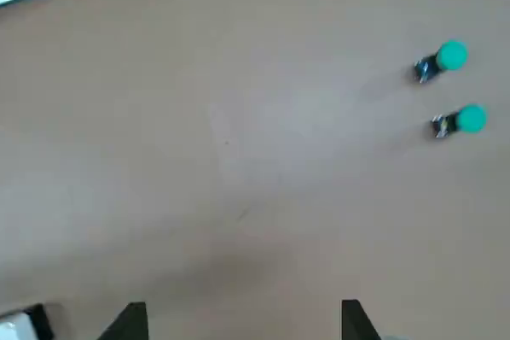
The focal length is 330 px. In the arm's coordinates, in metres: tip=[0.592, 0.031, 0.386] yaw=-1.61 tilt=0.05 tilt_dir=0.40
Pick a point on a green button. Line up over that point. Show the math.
Green button: at (453, 52)
Spot straight below the gripper: (266, 205)
Error right in the picture ≈ 0.249 m
Error up in the picture ≈ 0.210 m
Picture right, in the arm's axes = (cos(yaw), sin(yaw)) = (cos(-1.61), sin(-1.61)) = (-0.039, -0.999)
Picture up, in the arm's axes = (-sin(yaw), cos(yaw)) = (0.999, -0.039)
Move = error right · picture right + error up · picture up = 0.249 · (-0.039, -0.999) + 0.210 · (0.999, -0.039) = (0.200, -0.257) m
New position = tip + move = (0.592, 0.031) + (0.200, -0.257) = (0.792, -0.226) m
Length of the move = √(0.200² + (-0.257)²) = 0.326 m
Lined up before moving (within 0.02 m)? 0.326 ≥ 0.02, so no
